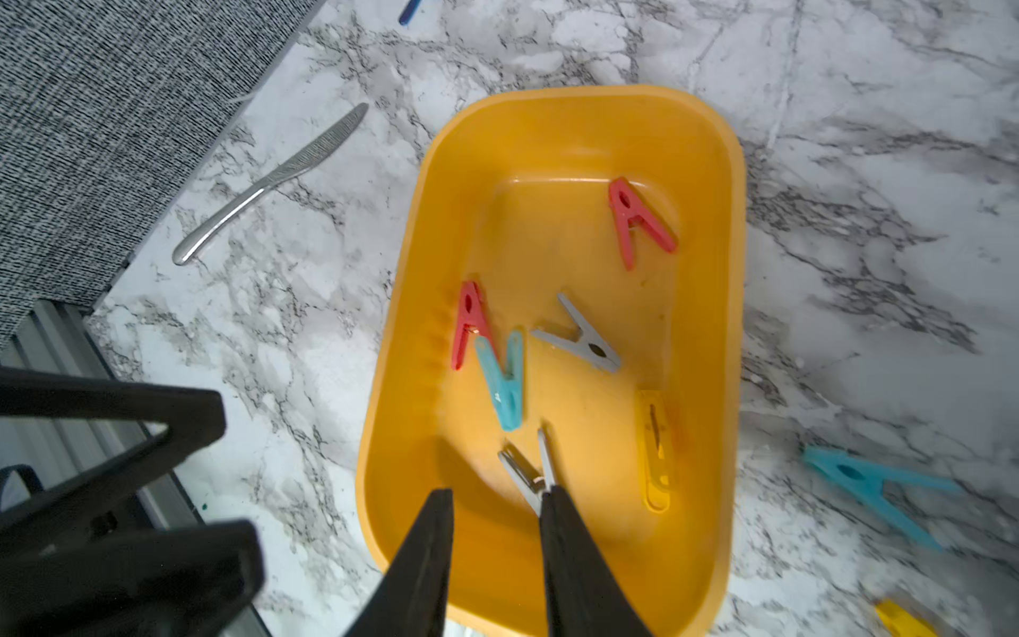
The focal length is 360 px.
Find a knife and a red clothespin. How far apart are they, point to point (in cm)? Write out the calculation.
Knife: pixel (327, 142), depth ~ 32.1 cm
Red clothespin: pixel (631, 213), depth ~ 22.3 cm
Offset in the image plane ~ 25.1 cm
Depth offset = 32.1 - 22.3 = 9.8 cm
Straight-line distance = sqrt(offset in the image plane**2 + depth offset**2) = sqrt(25.1**2 + 9.8**2) = 26.9 cm
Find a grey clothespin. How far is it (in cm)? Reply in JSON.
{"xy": [589, 346], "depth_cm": 21.7}
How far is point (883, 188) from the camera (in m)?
0.204
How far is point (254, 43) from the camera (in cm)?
41.3
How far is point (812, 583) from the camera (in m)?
0.177
